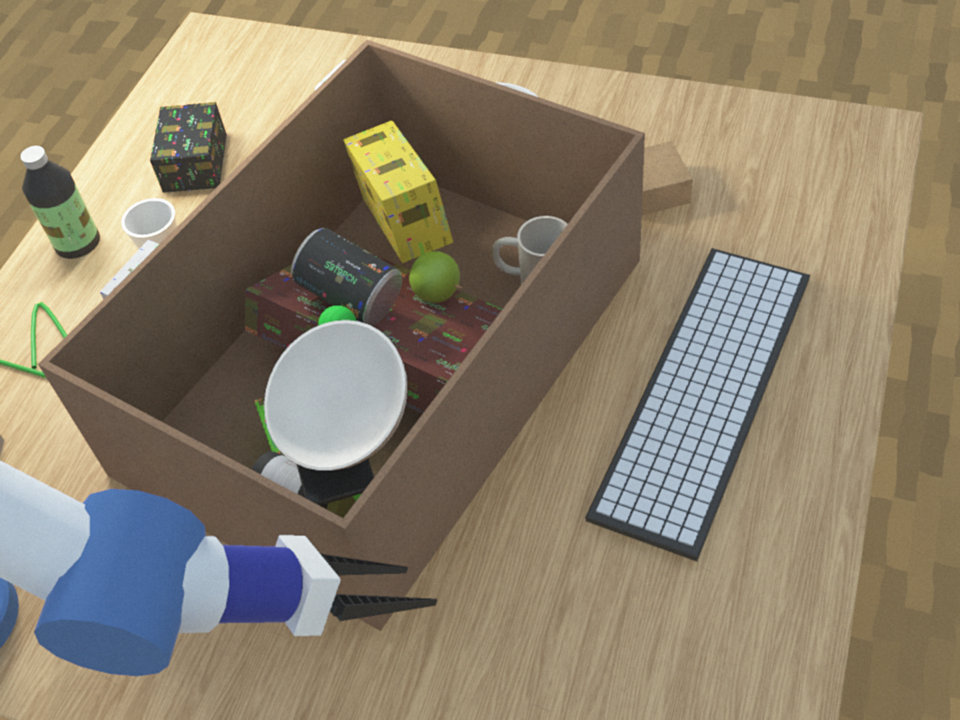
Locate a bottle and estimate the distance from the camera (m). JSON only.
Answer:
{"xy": [58, 205], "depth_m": 1.550}

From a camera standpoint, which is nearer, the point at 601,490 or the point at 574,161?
the point at 601,490

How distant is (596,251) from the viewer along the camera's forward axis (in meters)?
1.378

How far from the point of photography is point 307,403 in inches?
49.08

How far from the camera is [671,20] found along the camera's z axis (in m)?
2.956

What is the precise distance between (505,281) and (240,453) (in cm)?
40.7

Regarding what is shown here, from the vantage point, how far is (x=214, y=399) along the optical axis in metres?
1.452

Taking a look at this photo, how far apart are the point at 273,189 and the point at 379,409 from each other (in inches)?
14.99

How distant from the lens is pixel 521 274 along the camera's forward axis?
1487mm

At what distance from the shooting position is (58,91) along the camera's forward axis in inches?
117.39

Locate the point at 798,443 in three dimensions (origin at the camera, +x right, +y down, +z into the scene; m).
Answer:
(0.366, 0.096, 1.348)

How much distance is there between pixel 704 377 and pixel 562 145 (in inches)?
13.15

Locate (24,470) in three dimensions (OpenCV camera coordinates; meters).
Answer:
(-0.549, 0.133, 1.413)

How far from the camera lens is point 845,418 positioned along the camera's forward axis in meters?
1.364

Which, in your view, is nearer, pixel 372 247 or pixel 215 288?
pixel 215 288

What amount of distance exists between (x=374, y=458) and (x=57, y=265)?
0.575 meters

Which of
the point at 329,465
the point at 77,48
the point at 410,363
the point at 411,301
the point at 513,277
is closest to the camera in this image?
the point at 329,465

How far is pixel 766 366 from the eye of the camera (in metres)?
1.401
